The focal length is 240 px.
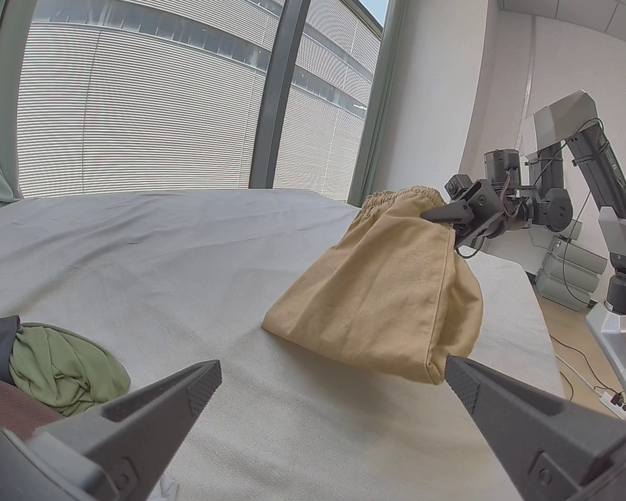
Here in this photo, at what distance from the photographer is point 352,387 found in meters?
0.265

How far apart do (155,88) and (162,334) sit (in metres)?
1.185

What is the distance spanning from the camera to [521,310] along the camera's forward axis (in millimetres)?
500

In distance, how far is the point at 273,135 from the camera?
1.368 metres

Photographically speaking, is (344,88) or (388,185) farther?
(388,185)

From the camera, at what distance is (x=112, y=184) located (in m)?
0.882

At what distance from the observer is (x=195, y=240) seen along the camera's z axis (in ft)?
1.818

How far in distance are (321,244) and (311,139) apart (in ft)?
4.148

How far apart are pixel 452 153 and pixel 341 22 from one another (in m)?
1.398

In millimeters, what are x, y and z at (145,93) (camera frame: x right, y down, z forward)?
(-782, -710, 850)

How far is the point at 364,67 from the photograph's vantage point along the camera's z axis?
177.1 centimetres

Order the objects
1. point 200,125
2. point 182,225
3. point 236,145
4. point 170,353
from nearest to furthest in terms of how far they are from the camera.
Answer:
point 170,353 < point 182,225 < point 200,125 < point 236,145

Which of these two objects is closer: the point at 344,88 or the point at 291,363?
the point at 291,363

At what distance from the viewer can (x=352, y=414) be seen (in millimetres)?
230

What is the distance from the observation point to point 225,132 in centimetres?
126.0

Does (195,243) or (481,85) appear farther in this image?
(481,85)

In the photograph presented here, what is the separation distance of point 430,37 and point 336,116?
1.178 meters

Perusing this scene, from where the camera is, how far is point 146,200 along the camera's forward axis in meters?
0.792

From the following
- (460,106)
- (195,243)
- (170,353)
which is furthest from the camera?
(460,106)

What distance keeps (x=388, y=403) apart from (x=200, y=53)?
60.44 inches

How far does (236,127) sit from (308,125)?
0.542 m

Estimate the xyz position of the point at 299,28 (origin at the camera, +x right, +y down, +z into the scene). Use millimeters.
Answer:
(-104, -1357, 1132)

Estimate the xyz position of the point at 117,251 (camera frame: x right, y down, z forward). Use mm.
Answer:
(-403, 6, 419)
